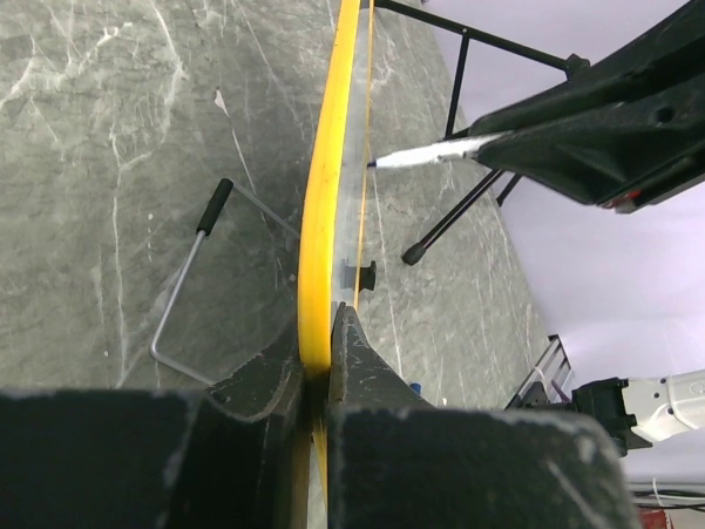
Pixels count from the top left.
estimated depth of point column 478, row 129 (centimetres) = 23
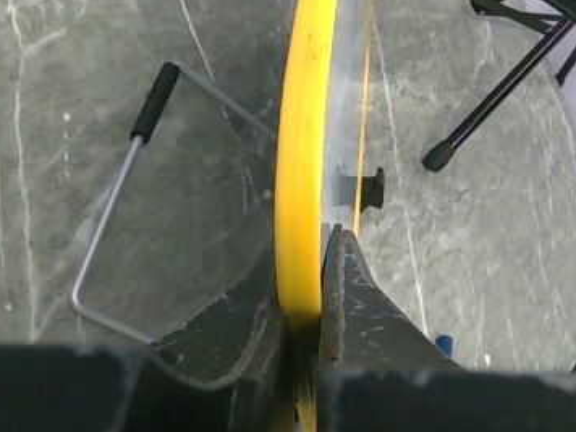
estimated depth of point column 418, row 20 (centimetres) = 59
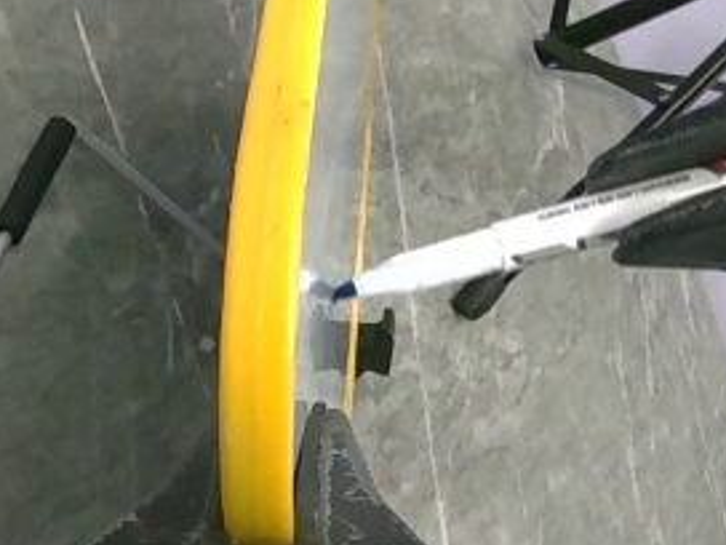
estimated depth of point column 270, row 530 (centimetres) = 10
